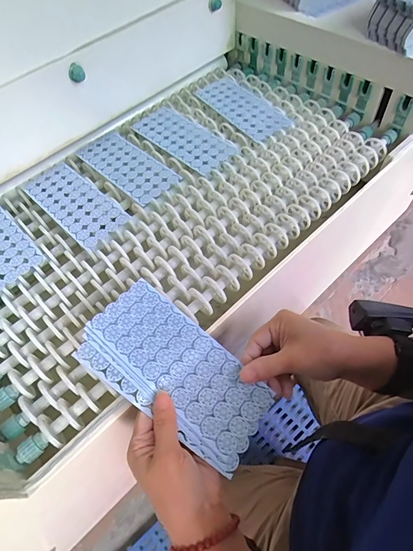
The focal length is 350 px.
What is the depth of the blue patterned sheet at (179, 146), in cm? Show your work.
Endpoints: (147, 115), (222, 163)
Real size ≈ 15.0 cm
Apparent size = √((222 - 147)² + (163 - 115)²) = 89 px
Depth = focal length × real size / apparent size = 350 × 15.0 / 89 = 59.0 cm
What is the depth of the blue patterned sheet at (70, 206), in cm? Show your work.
Endpoints: (39, 175), (105, 239)
Real size ≈ 13.9 cm
Apparent size = √((105 - 39)² + (239 - 175)²) = 92 px
Depth = focal length × real size / apparent size = 350 × 13.9 / 92 = 52.9 cm
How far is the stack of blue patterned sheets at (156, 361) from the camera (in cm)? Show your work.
Endpoints: (88, 322), (248, 448)
Real size ≈ 20.3 cm
Apparent size = √((248 - 88)² + (448 - 322)²) = 204 px
Depth = focal length × real size / apparent size = 350 × 20.3 / 204 = 34.8 cm
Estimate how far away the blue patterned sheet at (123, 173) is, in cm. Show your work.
Endpoints: (95, 140), (163, 192)
Real size ≈ 13.8 cm
Apparent size = √((163 - 95)² + (192 - 140)²) = 86 px
Depth = focal length × real size / apparent size = 350 × 13.8 / 86 = 56.2 cm
